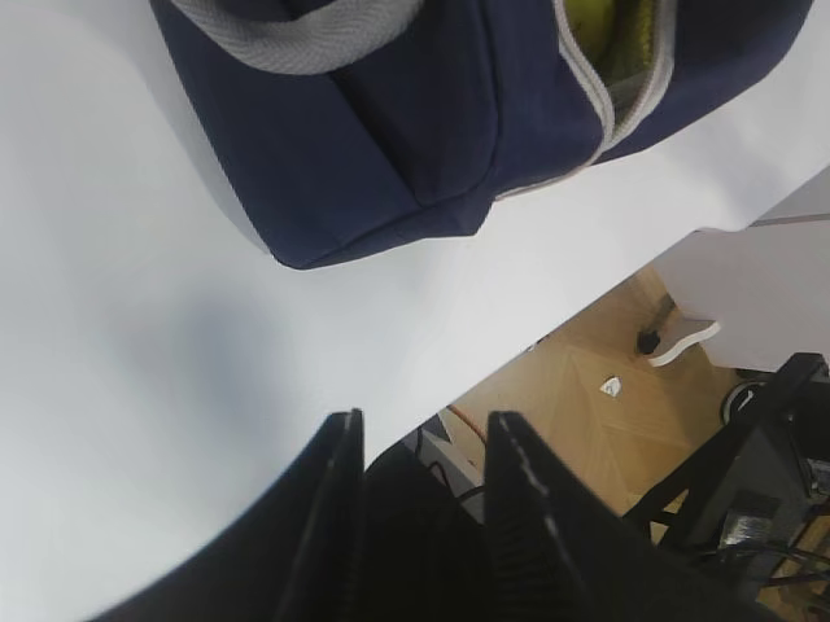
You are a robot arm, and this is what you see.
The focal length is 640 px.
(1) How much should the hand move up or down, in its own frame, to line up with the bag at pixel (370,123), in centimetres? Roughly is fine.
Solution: The up/down move of the end effector in its own frame that lines it up with the bag at pixel (370,123) is 5 centimetres up.
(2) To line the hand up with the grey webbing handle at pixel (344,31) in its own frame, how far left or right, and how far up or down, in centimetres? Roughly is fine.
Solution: To line the gripper up with the grey webbing handle at pixel (344,31) in its own frame, it should move 2 centimetres to the left and 8 centimetres up.
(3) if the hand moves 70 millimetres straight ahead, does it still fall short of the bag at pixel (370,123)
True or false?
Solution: true
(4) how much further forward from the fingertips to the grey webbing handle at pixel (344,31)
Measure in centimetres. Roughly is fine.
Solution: About 9 centimetres along the axis.
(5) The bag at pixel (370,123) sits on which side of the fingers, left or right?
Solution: Easy: left.
